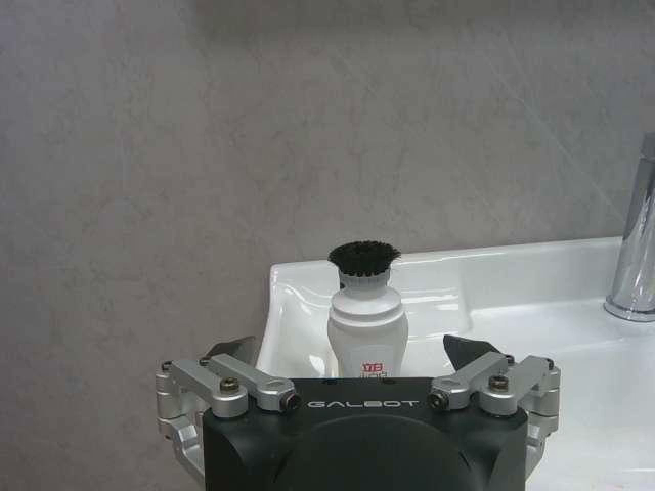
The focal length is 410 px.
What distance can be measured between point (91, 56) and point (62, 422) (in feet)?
1.42

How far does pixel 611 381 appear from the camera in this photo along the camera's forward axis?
0.38 m

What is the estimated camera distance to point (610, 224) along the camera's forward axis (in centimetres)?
48.3

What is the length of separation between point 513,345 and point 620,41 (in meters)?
0.35

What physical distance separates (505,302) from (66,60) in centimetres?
53.0

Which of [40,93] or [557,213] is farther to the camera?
[557,213]

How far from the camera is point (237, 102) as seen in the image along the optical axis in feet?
1.38

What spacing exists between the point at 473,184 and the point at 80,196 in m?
0.43

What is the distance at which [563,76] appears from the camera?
1.428 ft

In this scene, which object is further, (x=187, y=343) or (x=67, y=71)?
(x=187, y=343)

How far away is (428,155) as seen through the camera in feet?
1.46

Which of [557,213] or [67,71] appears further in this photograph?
[557,213]

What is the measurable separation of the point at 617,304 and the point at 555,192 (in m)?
0.14

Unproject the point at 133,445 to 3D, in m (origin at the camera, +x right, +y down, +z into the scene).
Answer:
(-0.253, 0.249, 0.516)

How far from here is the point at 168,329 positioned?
0.48 m

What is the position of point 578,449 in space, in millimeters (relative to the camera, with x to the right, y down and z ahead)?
(226, 180, 365)

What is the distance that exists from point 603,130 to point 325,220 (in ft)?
1.08

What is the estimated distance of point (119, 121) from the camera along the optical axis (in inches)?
16.46

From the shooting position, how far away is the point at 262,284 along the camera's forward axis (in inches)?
18.59

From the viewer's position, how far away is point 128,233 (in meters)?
0.45

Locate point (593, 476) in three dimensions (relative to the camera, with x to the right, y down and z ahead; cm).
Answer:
(23.0, 19.7, 35.3)
